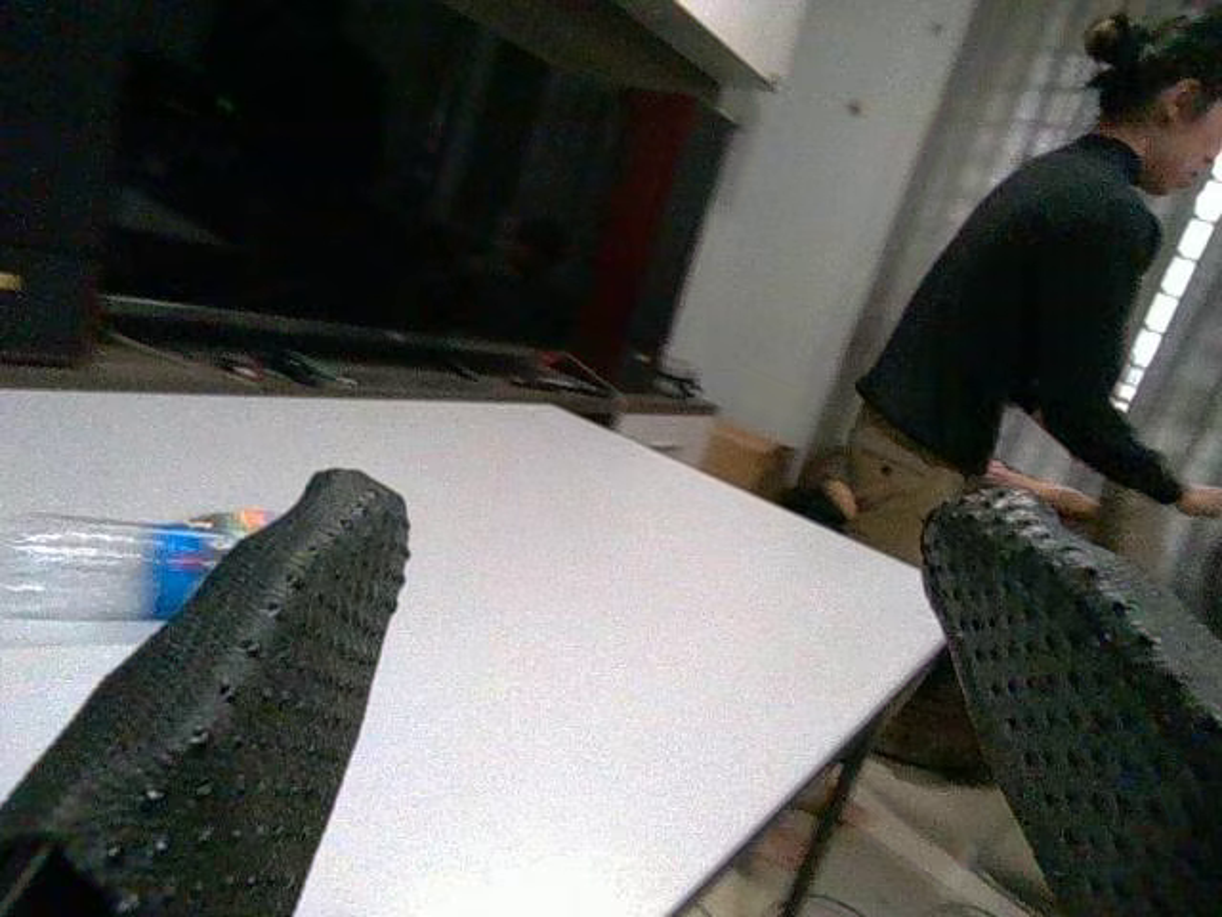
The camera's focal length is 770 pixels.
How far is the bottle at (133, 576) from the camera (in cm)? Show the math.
True size ≈ 5.1 cm
Edges: (132, 522), (134, 622)
Apparent size = sqrt((134 - 132)^2 + (622 - 522)^2) = 100 px
Distance = focal length * true size / apparent size = 770 * 5.1 / 100 = 39.3 cm
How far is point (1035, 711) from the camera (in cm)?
7.8
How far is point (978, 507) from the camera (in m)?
0.09
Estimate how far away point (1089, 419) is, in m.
1.07
